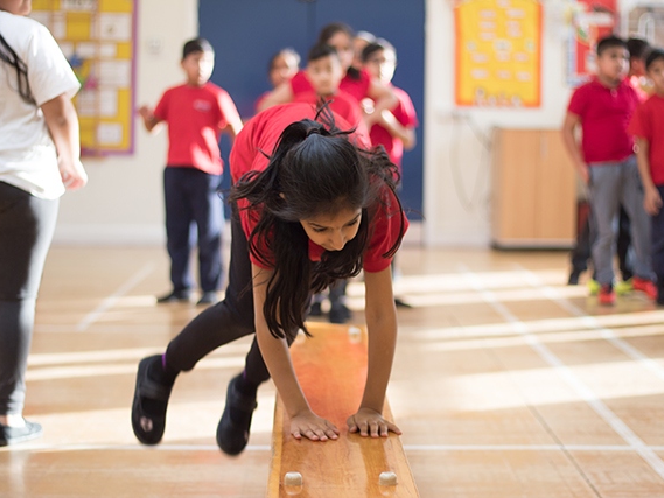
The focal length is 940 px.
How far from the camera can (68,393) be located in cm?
298

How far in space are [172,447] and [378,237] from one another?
0.96 meters

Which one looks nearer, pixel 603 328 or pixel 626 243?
pixel 603 328

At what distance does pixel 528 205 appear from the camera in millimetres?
7499

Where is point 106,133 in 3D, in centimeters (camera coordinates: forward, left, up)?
(779, 186, 95)

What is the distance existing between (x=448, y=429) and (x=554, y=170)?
16.8ft

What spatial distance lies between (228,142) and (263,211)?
249 inches

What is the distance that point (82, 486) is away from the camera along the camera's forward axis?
2.17 m

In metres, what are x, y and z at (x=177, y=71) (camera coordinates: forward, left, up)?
(7.77, 1.27, 1.46)

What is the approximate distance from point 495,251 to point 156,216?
282 centimetres

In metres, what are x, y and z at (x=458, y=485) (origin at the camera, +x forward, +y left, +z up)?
(2.19, -0.29, -0.55)

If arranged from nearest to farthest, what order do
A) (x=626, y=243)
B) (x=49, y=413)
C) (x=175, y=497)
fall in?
(x=175, y=497), (x=49, y=413), (x=626, y=243)

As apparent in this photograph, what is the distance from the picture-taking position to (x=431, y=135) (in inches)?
311

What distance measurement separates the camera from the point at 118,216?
7.90 meters

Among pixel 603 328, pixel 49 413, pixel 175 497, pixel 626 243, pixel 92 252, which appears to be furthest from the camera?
pixel 92 252

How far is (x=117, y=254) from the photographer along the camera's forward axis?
23.3 feet

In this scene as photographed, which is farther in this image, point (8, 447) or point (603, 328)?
point (603, 328)

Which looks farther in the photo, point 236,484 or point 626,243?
point 626,243

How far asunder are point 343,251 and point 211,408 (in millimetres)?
1186

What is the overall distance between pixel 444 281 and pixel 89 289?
6.84 feet

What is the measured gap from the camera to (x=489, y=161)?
310 inches

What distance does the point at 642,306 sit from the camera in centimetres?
477

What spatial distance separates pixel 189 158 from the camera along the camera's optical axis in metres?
4.78
